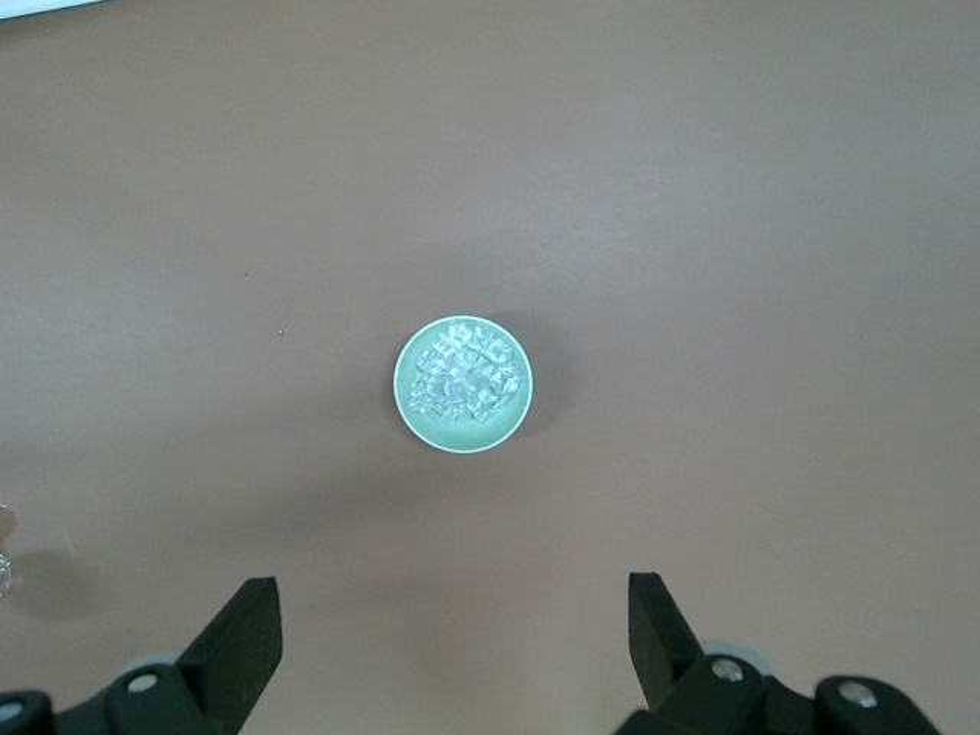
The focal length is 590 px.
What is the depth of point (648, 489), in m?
0.635
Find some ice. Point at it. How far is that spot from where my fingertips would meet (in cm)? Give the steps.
Where the fingertips would meet: pixel (454, 585), depth: about 16.4 cm
Ice: pixel (464, 375), depth: about 59.1 cm
Forward = object depth - fingertip depth = 59.1 - 16.4 = 42.7 cm
Right of the fingertips: about -1.8 cm
Down from the fingertips: about -5.4 cm
Straight-line distance = sqrt(forward^2 + right^2 + down^2) = sqrt(42.7^2 + (-1.8)^2 + (-5.4)^2) = 43.1 cm
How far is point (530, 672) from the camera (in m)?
0.666
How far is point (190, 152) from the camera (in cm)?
60.2
